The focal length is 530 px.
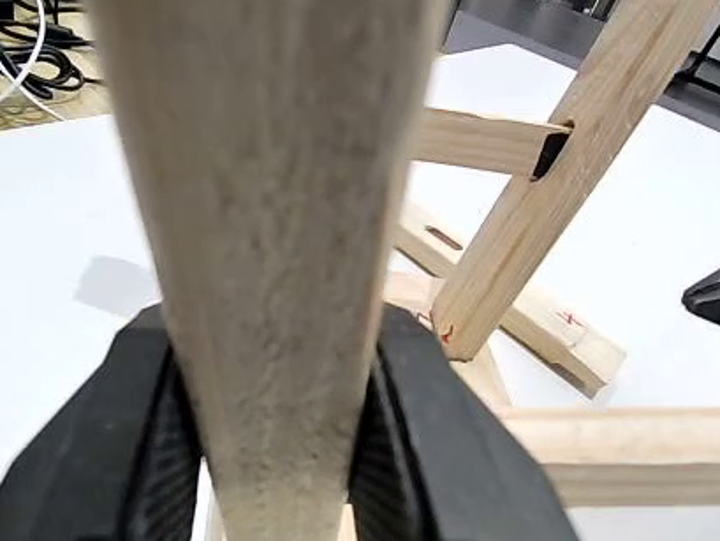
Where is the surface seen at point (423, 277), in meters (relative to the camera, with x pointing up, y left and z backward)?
(-0.005, -0.040, -0.361)

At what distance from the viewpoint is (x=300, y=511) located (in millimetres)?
82

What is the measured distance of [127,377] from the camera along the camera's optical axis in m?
0.06

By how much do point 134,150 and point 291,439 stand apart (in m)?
0.04

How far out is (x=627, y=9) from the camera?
22.6 centimetres

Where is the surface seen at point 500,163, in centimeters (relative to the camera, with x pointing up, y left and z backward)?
(4.6, -5.9, -24.5)

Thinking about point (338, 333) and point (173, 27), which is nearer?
point (173, 27)

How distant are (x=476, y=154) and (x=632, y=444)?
6.24 inches

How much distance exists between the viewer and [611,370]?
0.33m

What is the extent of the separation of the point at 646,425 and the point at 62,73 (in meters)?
0.50

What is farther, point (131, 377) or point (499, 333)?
point (499, 333)

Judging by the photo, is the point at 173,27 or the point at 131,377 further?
the point at 131,377

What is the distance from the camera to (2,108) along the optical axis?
0.38 m

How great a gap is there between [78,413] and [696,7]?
22.7 cm

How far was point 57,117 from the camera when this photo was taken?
1.278 feet

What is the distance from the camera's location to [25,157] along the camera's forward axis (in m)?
0.34

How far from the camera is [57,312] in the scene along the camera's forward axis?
24.8 centimetres

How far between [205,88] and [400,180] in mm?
19

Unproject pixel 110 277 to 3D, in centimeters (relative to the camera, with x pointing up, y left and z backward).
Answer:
(-0.3, 13.7, -27.6)

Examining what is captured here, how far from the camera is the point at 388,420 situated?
6.2cm

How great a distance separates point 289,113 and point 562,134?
22.4 cm

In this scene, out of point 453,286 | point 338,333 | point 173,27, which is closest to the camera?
point 173,27

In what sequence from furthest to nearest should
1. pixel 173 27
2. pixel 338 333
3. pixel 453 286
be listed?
pixel 453 286
pixel 338 333
pixel 173 27
